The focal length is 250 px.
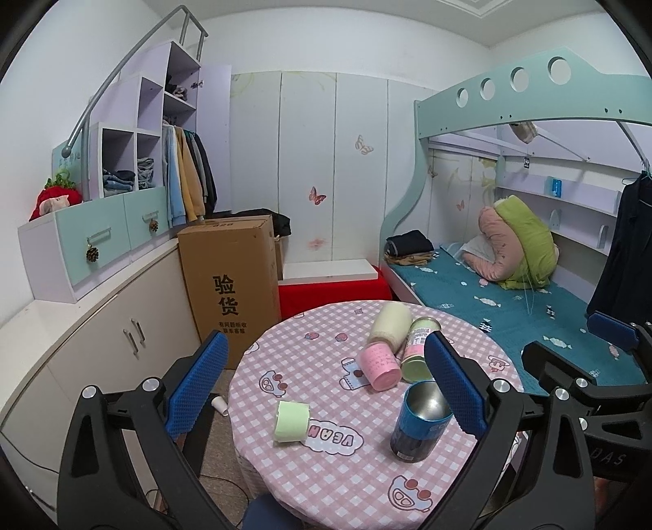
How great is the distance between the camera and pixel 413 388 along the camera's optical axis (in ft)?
0.84

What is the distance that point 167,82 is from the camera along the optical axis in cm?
95.6

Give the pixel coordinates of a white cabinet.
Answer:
[101, 326]

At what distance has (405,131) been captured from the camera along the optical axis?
1636mm

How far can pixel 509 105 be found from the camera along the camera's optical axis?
69.7cm

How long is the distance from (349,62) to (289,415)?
2.04 metres

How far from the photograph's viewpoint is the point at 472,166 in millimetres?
1758

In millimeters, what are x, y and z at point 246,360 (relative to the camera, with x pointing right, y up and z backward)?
(-162, -197, -459)

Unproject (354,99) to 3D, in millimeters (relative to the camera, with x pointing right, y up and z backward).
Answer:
(202, 1175, -1526)

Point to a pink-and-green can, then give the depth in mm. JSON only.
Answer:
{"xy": [417, 349], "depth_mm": 388}

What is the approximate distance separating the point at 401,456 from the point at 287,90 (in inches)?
76.07

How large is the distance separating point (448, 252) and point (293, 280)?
126.1 centimetres

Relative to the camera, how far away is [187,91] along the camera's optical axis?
4.119ft

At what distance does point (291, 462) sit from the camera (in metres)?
0.25

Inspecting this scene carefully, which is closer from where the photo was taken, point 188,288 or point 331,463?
point 331,463

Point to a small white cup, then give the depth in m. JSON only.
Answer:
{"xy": [219, 405], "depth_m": 1.003}

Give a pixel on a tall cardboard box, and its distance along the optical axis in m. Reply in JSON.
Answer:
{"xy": [227, 277], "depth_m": 1.117}

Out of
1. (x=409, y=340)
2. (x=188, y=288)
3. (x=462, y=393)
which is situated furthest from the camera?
(x=188, y=288)

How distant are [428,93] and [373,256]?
4.680ft

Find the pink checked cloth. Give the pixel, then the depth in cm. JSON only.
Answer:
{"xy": [346, 469], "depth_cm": 24.4}

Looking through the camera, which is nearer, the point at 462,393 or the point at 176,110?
the point at 462,393

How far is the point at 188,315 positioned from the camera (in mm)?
1138

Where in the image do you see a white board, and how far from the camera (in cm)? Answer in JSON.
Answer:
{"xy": [329, 271], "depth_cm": 170.5}
